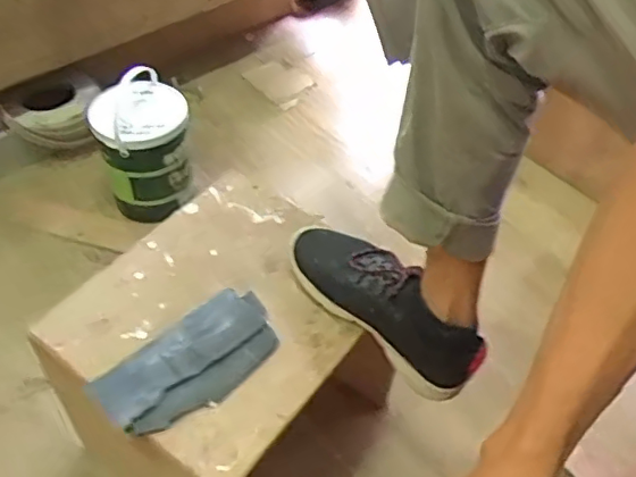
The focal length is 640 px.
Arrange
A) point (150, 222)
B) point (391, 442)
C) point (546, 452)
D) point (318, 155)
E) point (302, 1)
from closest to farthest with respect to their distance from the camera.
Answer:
point (546, 452) → point (391, 442) → point (150, 222) → point (318, 155) → point (302, 1)

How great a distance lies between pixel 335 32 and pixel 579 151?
87.0cm

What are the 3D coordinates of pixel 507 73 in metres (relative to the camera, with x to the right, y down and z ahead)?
(0.148, -0.130, 0.501)

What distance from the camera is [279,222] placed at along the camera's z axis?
86.5 centimetres

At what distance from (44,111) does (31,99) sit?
0.035 metres

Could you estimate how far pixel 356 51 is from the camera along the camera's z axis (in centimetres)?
199.9

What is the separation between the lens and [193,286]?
0.781 meters

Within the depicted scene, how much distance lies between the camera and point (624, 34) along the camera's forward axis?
0.417 metres

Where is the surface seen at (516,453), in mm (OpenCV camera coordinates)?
(111, 120, 357)

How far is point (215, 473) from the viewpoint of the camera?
2.076ft

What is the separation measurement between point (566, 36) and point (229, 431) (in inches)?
18.85

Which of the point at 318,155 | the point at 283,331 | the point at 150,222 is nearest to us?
the point at 283,331

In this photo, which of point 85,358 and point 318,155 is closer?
point 85,358

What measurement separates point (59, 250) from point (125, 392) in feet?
2.106

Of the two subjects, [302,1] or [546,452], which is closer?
[546,452]

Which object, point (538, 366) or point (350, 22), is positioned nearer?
point (538, 366)

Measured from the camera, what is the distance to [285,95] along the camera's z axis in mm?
1588

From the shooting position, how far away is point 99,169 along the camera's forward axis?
1.350m

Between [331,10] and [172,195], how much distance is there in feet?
3.204

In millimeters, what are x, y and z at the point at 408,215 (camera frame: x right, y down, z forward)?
(86, -22, 611)

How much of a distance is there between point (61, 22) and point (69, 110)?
215 millimetres

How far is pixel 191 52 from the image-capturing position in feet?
4.994

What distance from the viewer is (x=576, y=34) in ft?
1.374
